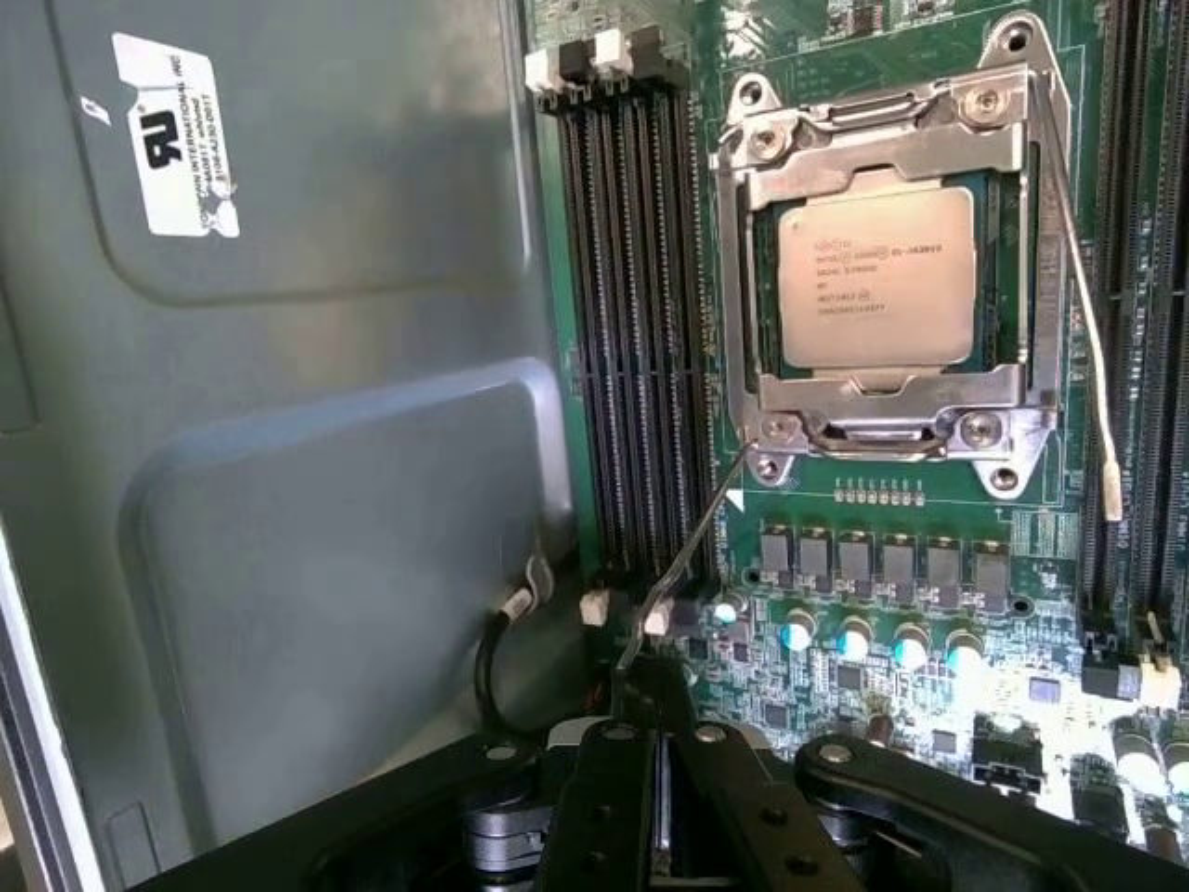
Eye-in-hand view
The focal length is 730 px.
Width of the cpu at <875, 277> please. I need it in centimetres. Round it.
About 4 cm, judging by the image.
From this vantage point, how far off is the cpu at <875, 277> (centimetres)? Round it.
17 cm or so.
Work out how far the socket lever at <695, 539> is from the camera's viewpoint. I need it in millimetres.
About 204 mm.
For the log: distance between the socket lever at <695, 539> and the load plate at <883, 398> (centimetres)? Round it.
Somewhere around 6 cm.
